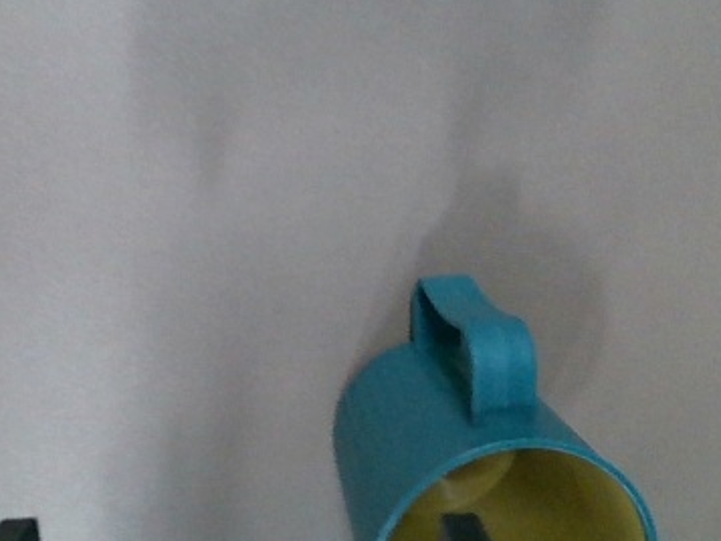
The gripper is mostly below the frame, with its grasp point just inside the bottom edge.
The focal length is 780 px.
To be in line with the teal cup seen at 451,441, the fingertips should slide 2 inches right.
